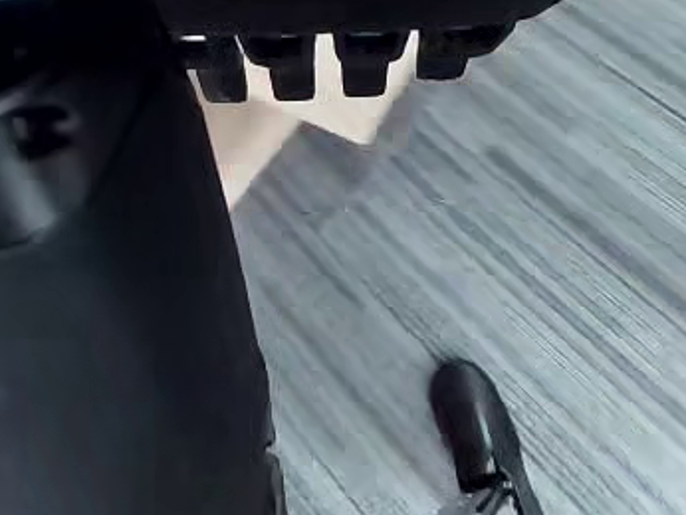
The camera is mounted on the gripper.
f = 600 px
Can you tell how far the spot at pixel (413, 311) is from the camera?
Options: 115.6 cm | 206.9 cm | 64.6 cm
64.6 cm
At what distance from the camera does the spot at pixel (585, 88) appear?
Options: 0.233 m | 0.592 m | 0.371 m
0.592 m
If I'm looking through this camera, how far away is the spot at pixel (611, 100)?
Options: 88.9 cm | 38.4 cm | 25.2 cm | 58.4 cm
58.4 cm
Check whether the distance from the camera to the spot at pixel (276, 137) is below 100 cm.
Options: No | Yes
Yes
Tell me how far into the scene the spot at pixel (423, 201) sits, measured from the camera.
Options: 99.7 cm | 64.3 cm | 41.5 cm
64.3 cm
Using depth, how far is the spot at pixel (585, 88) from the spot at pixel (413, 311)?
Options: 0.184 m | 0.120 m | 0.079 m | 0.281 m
0.281 m
